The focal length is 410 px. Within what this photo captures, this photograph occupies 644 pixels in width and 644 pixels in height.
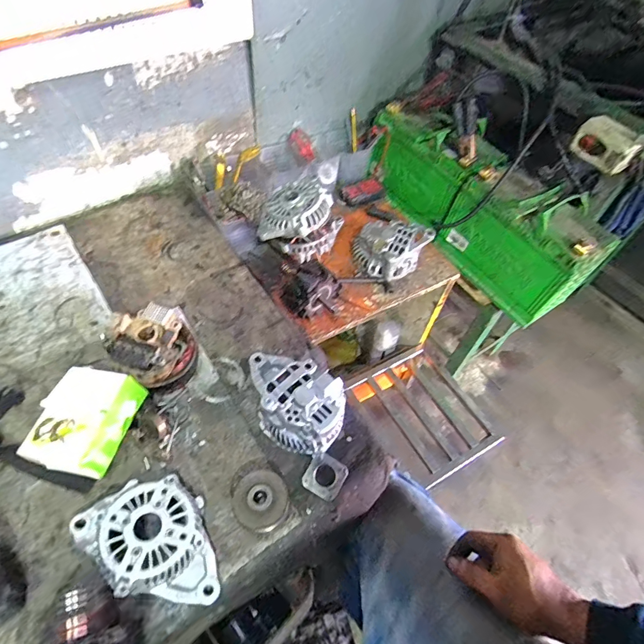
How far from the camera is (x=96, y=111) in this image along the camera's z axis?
0.731 meters

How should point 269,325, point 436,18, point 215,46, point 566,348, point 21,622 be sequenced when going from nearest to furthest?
point 21,622, point 269,325, point 215,46, point 436,18, point 566,348

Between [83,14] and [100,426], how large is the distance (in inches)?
22.94

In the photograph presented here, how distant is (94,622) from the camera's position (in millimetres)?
444

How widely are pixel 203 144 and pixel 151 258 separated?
30.6cm

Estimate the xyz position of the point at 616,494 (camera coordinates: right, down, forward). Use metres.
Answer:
(0.786, 0.461, 1.099)

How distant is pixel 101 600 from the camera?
45.8 centimetres

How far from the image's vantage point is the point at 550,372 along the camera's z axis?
1298 millimetres

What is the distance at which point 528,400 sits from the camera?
1.237 m

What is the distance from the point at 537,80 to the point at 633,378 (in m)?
1.029

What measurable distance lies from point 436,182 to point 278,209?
411 mm

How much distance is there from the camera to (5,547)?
48.3 cm

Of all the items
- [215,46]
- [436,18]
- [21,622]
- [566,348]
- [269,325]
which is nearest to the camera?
[21,622]

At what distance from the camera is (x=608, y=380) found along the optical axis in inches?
50.95

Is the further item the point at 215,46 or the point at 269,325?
the point at 215,46

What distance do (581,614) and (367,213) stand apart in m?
0.821

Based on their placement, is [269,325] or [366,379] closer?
[269,325]

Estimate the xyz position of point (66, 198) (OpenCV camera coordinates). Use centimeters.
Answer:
(-50.0, -24.2, 80.4)

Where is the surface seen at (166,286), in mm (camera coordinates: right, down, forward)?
(-275, -63, 726)

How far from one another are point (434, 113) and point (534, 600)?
1.066 metres

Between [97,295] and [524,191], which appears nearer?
[97,295]

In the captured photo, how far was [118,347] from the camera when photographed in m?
0.531

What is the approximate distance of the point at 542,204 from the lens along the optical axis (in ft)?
2.869
